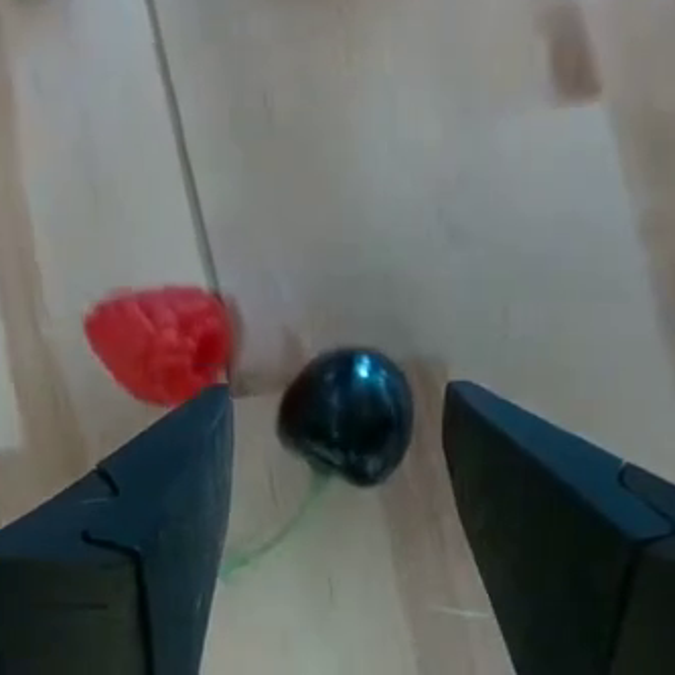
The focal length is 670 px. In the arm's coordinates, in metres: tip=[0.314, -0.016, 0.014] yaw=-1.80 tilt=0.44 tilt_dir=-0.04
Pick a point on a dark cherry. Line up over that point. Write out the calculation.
Dark cherry: at (347, 416)
Where the gripper would land: (352, 419)
Offset right in the picture ≈ 0.000 m
Offset up in the picture ≈ 0.001 m
Picture right, in the arm's axes = (cos(yaw), sin(yaw)) = (cos(-1.80), sin(-1.80)) = (-0.227, -0.974)
Picture up, in the arm's axes = (-sin(yaw), cos(yaw)) = (0.974, -0.227)
Move = offset right · picture right + offset up · picture up = 0.000 · (-0.227, -0.974) + 0.001 · (0.974, -0.227) = (0.001, 0.000) m
New position = tip + move = (0.314, -0.016) + (0.001, 0.000) = (0.315, -0.016) m
Distance to move = √(0.001² + 0.000²) = 0.001 m
Lined up already (within 0.02 m)? 0.001 < 0.02, so yes
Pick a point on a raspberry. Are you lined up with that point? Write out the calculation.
Raspberry: at (159, 343)
Where the gripper would land: (352, 419)
Offset right in the picture ≈ -0.034 m
Offset up in the picture ≈ 0.014 m
Picture right, in the arm's axes = (cos(yaw), sin(yaw)) = (cos(-1.80), sin(-1.80)) = (-0.227, -0.974)
Picture up, in the arm's axes = (-sin(yaw), cos(yaw)) = (0.974, -0.227)
Move = offset right · picture right + offset up · picture up = -0.034 · (-0.227, -0.974) + 0.014 · (0.974, -0.227) = (0.021, 0.030) m
New position = tip + move = (0.314, -0.016) + (0.021, 0.030) = (0.335, 0.014) m
Distance to move = √(0.021² + 0.030²) = 0.037 m
Lined up (within 0.02 m)? 0.037 ≥ 0.02, so no
